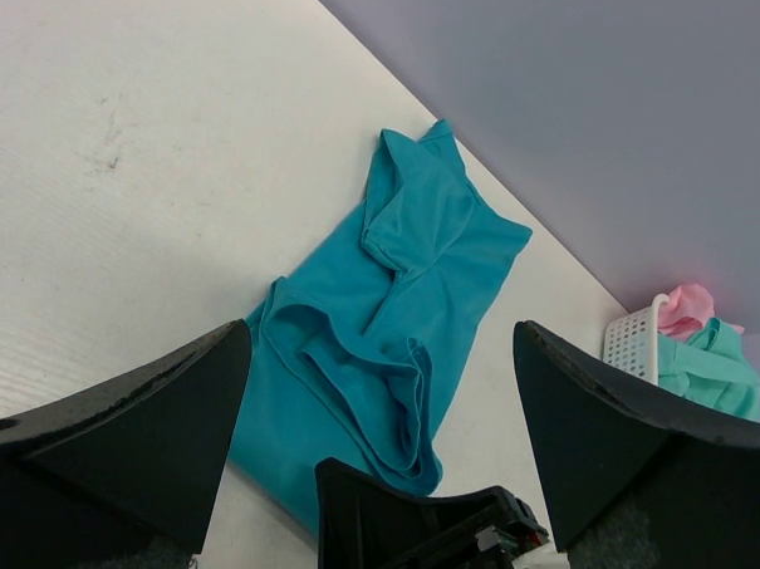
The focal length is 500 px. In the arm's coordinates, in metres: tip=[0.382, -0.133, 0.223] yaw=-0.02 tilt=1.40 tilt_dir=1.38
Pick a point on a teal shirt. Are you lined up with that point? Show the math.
Teal shirt: at (420, 255)
Spot straight below the gripper: (143, 406)
Error right in the picture ≈ 0.196 m
Error up in the picture ≈ 0.159 m
Picture right, in the arm's axes = (cos(yaw), sin(yaw)) = (cos(-0.02), sin(-0.02)) = (1.000, -0.020)
Picture up, in the arm's axes = (-sin(yaw), cos(yaw)) = (0.020, 1.000)
Move = error right * picture right + error up * picture up = 0.196 * (1.000, -0.020) + 0.159 * (0.020, 1.000) = (0.199, 0.155) m
Target = tip + move = (0.382, -0.133) + (0.199, 0.155) = (0.581, 0.022) m
Length of the move = sqrt(0.199^2 + 0.155^2) = 0.252 m
Lined up (within 0.02 m)? 0.252 >= 0.02, so no
